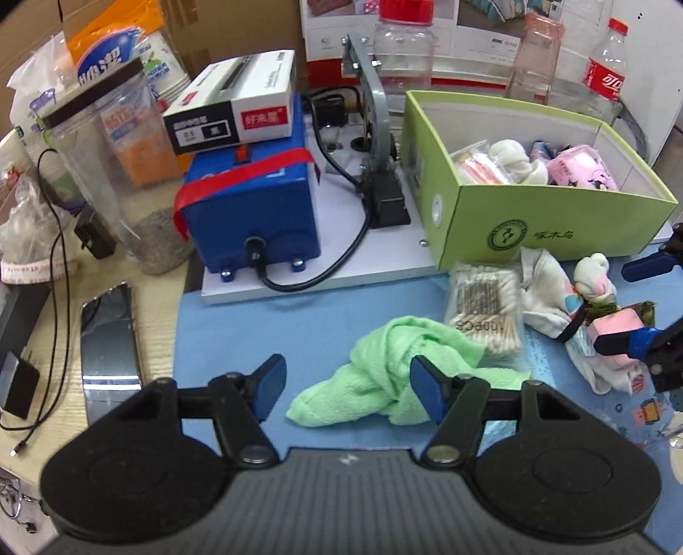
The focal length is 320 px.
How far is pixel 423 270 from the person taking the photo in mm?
252

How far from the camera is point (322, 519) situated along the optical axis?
0.042 meters

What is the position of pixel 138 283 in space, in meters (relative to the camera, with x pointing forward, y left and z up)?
(0.271, 0.217, 0.001)

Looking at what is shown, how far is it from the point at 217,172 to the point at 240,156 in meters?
0.021

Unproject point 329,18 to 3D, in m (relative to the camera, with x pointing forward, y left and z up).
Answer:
(0.279, 0.026, 0.315)

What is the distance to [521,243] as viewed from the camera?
0.222 metres

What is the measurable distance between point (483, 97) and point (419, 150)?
108mm

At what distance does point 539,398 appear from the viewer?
0.267 feet

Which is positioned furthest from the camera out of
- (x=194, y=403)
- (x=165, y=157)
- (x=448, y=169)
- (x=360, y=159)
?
(x=360, y=159)

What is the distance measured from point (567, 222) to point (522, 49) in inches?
9.41

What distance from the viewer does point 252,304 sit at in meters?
0.247

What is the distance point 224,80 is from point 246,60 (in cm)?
6.3

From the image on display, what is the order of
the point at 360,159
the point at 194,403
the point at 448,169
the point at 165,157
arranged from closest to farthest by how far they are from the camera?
the point at 194,403
the point at 448,169
the point at 165,157
the point at 360,159

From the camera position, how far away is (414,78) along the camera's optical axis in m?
0.273

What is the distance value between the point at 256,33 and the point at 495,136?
0.312 metres

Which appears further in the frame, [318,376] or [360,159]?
[360,159]

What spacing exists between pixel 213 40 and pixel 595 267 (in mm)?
474

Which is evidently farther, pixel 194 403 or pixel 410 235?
pixel 410 235

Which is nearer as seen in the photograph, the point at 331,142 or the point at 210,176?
the point at 210,176

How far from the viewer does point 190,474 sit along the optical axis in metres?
0.047

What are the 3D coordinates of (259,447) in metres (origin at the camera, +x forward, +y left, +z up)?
(0.061, 0.020, -0.036)

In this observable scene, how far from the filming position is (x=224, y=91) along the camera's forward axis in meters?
0.195

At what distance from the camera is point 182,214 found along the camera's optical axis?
0.192m
